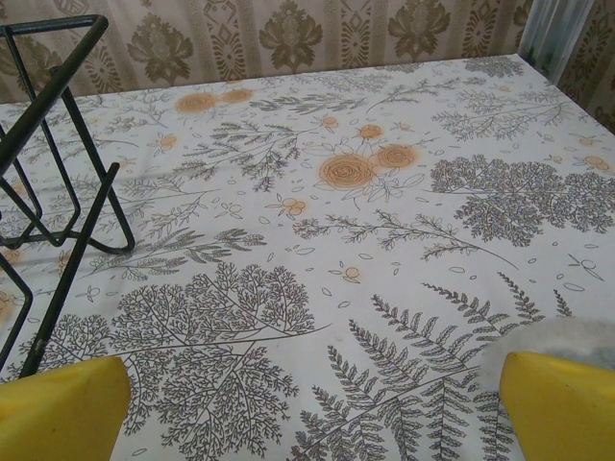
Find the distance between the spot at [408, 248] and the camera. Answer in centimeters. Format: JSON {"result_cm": 22.4}
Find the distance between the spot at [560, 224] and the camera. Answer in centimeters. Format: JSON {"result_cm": 23.0}
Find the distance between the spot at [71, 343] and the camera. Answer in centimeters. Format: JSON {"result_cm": 19.3}
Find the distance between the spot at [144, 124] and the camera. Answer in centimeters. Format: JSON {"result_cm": 34.3}
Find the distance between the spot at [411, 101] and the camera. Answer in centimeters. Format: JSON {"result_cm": 34.3}
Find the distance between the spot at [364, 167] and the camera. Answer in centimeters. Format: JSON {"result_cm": 28.0}
